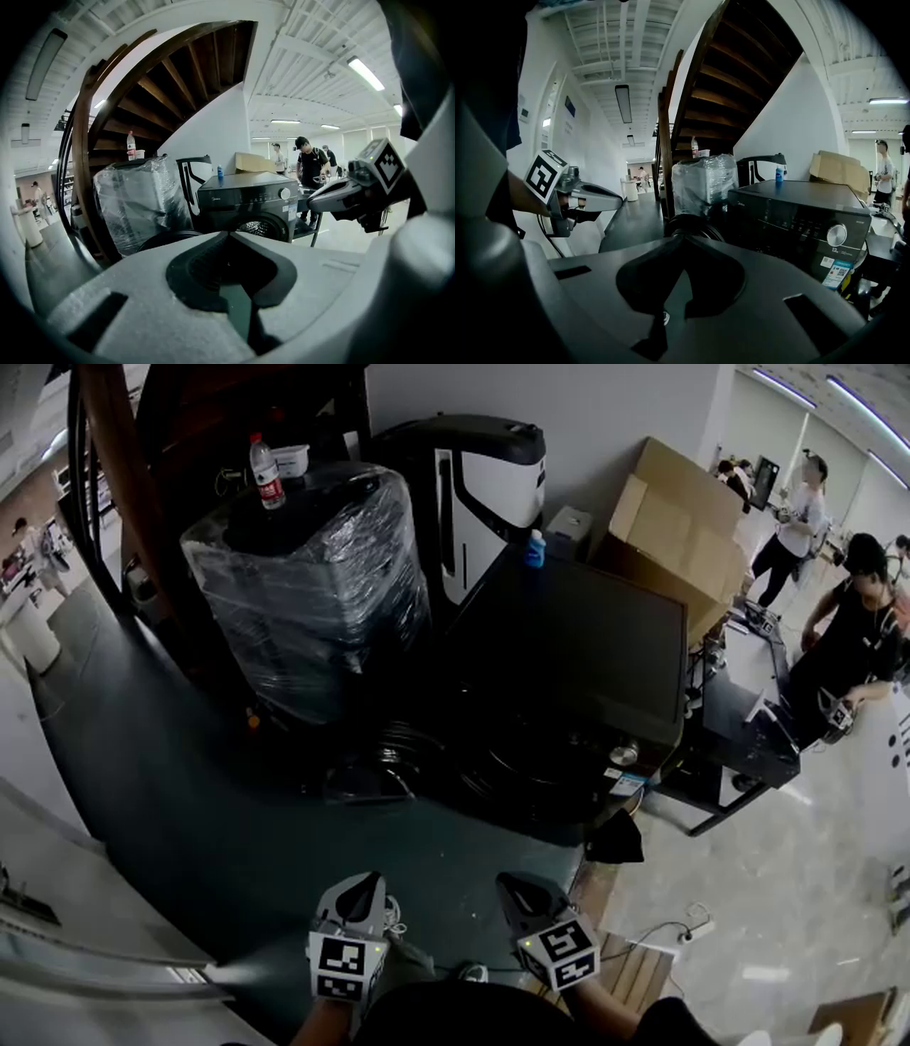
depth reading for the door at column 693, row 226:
0.61 m
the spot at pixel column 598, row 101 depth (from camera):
1.49 m
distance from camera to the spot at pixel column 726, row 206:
0.94 m
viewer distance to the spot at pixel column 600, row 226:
1.42 m
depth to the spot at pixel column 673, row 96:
1.33 m
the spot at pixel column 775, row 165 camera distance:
1.01 m
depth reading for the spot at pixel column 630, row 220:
2.14 m
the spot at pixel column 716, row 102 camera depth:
1.10 m
